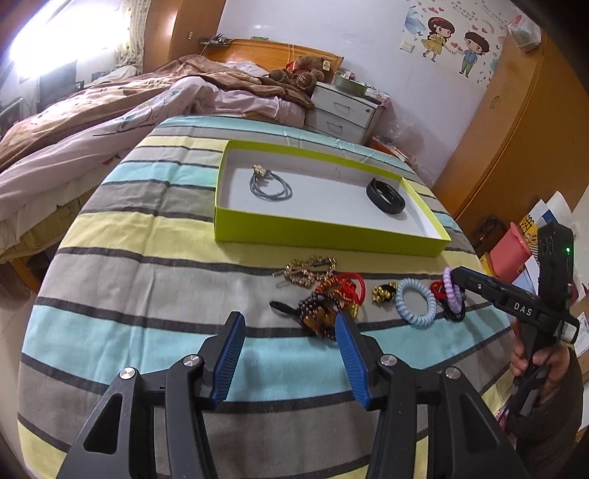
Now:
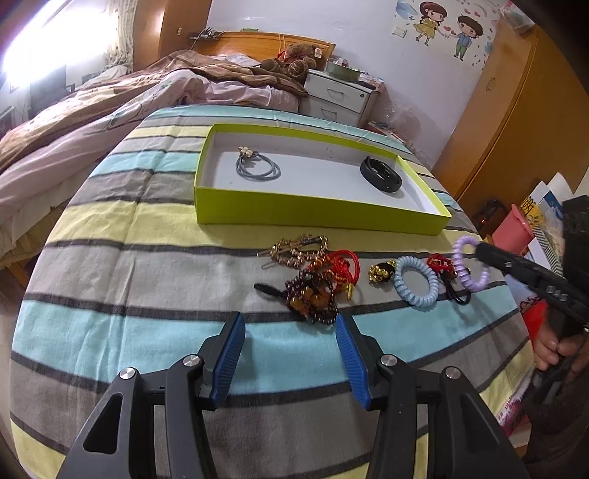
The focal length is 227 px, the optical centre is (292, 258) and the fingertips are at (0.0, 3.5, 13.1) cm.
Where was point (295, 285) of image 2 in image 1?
[308, 305]
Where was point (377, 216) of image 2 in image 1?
[382, 239]
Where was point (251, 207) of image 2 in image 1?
[267, 230]
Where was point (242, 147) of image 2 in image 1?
[256, 166]
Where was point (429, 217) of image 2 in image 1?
[429, 241]
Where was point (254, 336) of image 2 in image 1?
[269, 349]
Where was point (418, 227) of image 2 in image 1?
[419, 249]
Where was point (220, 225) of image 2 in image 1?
[237, 244]
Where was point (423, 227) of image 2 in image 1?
[424, 250]
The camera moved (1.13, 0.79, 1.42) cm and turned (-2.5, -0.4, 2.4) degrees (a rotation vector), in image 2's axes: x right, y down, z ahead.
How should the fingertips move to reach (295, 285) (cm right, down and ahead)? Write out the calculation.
Same point in image 1: (308, 305)
Lens distortion: too large to triangulate
Depth by eye ≈ 13.2 cm
Right of the camera = (x - centre x) · depth / focal length = (295 - 292) · 13.2 / 227 = 0.2 cm
Down from the camera = (y - centre y) · depth / focal length = (285 - 258) · 13.2 / 227 = 1.6 cm
From the fingertips = (right, down, depth) - fingertips = (0.2, 1.6, 13.2) - (0.0, 3.5, 13.1) = (0.2, -1.9, 0.1) cm
Between the fingers? maybe
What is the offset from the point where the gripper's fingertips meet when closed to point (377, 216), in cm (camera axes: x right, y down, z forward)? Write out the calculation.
Same point in image 1: (382, 239)
Lens distortion: too large to triangulate
Depth by eye ≈ 19.6 cm
Right of the camera ≈ 7.9 cm
Down from the camera ≈ -3.9 cm
From the fingertips = (right, down, depth) - fingertips = (7.9, -3.9, 19.6) - (0.0, 3.5, 13.1) = (7.9, -7.4, 6.5) cm
Between the fingers? no
